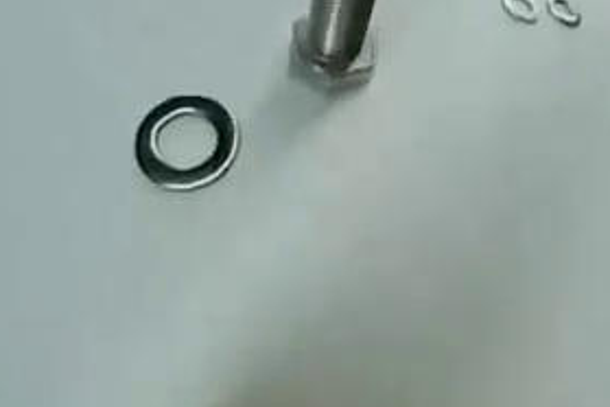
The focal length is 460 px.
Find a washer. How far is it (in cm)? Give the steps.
Pixel: (176, 108)
Edge pixels: (136, 142), (239, 142)
Apparent span = 239 − 136 = 103 px
True span ≈ 3.6 cm
Depth = focal length × true span ÷ apparent span = 460 × 3.6 ÷ 103 = 16.1 cm
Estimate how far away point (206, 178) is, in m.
0.152
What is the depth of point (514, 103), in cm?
15.7
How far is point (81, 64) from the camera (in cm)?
16.3
